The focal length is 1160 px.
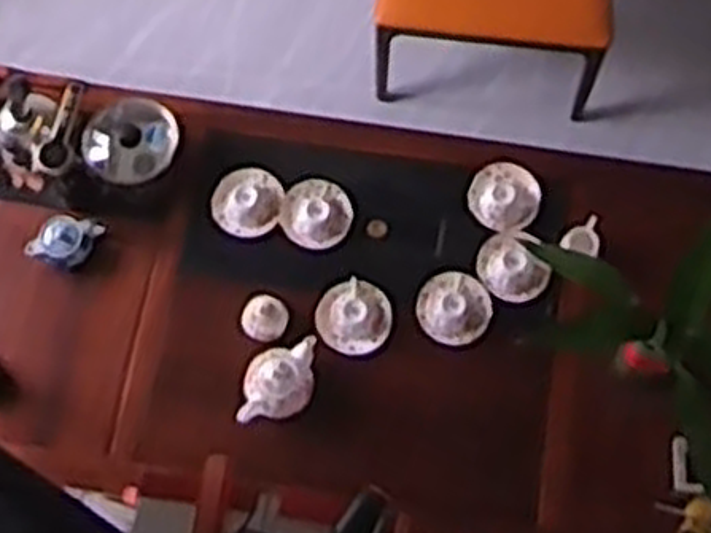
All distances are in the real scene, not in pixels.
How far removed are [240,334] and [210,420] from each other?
0.15 meters

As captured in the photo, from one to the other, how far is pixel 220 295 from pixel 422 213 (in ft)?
1.29

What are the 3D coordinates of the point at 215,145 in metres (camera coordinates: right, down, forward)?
(-0.256, -0.224, 2.136)

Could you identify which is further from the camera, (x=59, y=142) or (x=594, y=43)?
(x=594, y=43)

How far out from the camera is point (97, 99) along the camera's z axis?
6.995ft

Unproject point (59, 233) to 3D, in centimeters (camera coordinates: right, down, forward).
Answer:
(-52.8, -6.2, 210.3)

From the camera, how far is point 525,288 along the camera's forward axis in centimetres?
206.8

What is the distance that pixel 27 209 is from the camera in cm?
213.2

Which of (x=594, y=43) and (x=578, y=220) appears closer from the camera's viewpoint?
(x=578, y=220)

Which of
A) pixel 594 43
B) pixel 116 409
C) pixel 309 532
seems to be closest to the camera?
pixel 309 532

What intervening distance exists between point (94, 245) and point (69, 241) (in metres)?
0.04

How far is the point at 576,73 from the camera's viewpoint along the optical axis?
2.88 metres

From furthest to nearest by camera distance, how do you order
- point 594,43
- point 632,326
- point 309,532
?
point 594,43
point 632,326
point 309,532

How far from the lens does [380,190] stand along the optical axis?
2142 millimetres

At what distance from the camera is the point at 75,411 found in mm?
2093

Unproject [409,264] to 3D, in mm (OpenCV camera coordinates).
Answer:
(99, -5, 2117)

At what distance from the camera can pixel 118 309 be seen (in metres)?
2.11

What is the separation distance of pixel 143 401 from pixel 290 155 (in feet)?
1.68

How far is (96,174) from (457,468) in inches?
32.95

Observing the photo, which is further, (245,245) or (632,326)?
(245,245)

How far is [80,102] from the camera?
212.2 centimetres

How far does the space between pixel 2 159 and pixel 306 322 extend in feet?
2.12

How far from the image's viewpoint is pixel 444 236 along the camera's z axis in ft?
6.96
